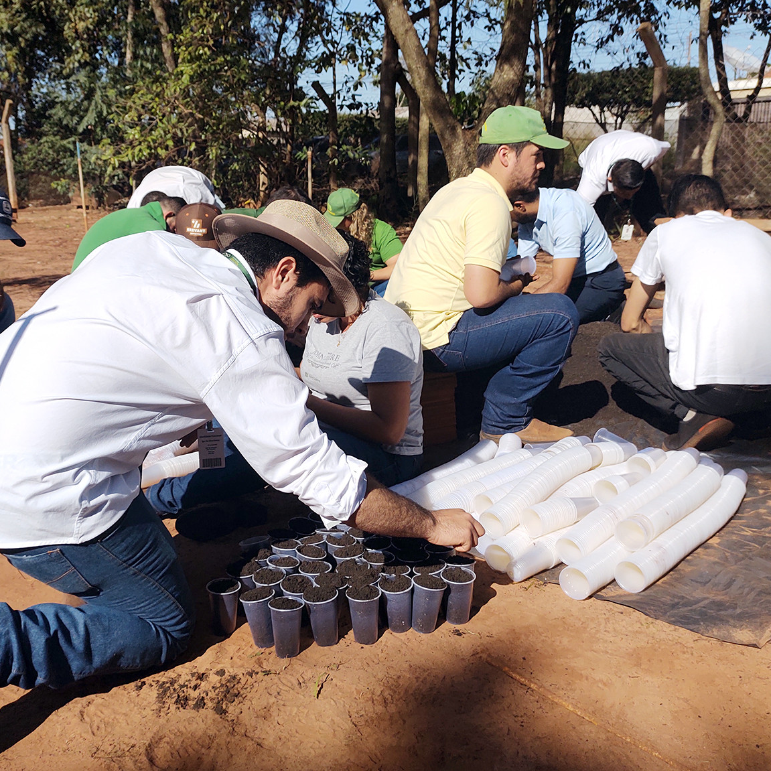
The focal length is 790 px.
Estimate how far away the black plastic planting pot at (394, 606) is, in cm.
262.5
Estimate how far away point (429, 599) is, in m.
2.611
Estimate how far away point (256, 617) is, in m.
2.586
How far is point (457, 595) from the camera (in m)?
2.654
